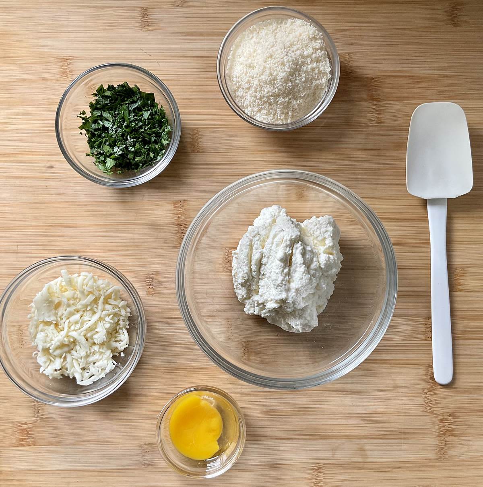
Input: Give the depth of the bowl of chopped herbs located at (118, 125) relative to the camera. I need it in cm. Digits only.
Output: 48.0
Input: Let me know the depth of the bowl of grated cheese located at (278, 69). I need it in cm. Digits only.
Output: 46.2
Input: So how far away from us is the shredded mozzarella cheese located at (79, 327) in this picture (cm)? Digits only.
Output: 46.7
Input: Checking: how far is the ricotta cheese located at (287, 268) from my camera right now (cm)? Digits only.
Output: 44.3
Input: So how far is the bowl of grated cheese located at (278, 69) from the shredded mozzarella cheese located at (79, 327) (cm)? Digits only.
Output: 23.3
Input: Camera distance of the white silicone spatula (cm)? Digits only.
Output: 48.8
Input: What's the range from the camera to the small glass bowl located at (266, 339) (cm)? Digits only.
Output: 48.6
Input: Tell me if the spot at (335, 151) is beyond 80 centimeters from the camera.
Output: No.
